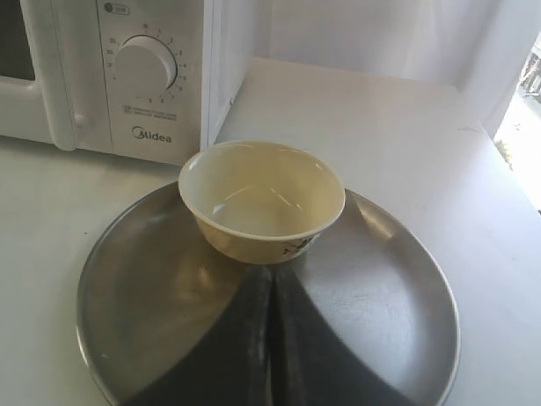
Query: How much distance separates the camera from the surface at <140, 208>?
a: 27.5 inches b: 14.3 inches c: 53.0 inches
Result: b
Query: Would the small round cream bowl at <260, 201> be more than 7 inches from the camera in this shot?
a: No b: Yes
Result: b
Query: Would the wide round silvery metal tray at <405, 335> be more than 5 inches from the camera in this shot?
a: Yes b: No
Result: a
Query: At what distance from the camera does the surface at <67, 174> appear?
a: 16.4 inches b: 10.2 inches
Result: a
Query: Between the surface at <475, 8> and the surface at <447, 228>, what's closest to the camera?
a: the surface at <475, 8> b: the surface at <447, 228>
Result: b
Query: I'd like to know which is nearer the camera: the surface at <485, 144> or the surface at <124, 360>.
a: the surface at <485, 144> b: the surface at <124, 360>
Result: b
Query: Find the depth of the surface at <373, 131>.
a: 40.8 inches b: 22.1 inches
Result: b
